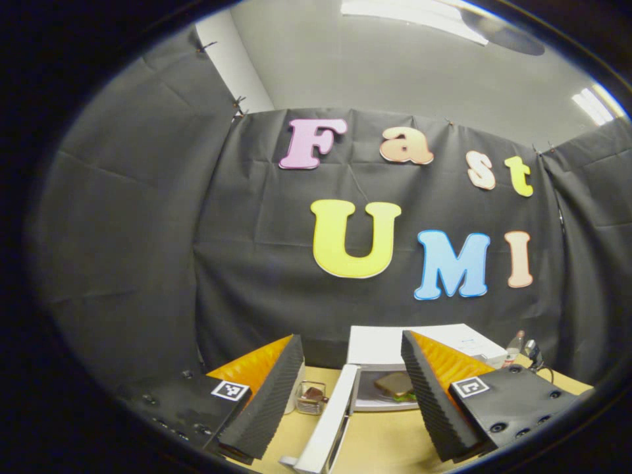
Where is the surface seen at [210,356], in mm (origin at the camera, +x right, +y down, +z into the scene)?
(-511, 607, 732)

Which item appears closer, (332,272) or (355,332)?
(355,332)

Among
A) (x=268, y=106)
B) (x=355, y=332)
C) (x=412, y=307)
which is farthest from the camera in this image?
(x=268, y=106)

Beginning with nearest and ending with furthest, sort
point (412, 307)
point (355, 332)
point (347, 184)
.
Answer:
point (355, 332)
point (412, 307)
point (347, 184)

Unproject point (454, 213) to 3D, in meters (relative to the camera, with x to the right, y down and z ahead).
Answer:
(0.592, -0.120, 0.761)

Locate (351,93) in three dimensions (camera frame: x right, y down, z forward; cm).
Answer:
(31.8, -180.9, 180.2)

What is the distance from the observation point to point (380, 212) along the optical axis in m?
0.797

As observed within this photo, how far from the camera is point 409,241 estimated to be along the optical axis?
76.6cm

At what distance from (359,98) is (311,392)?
2718 mm

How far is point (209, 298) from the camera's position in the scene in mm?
765

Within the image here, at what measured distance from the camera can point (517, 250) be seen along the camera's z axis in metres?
0.664

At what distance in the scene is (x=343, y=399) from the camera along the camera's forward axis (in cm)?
26.7

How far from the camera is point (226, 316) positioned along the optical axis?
75.8 centimetres

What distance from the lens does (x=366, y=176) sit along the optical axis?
2.782ft

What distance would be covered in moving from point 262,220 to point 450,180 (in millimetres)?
854

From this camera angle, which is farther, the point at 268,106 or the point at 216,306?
the point at 268,106

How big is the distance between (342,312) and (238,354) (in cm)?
50.4

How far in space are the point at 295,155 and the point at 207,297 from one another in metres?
0.806

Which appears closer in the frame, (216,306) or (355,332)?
(355,332)

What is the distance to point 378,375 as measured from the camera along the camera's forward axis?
1.843ft

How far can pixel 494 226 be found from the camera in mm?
720

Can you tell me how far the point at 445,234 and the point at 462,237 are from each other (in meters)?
0.090

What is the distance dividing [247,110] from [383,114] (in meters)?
0.824
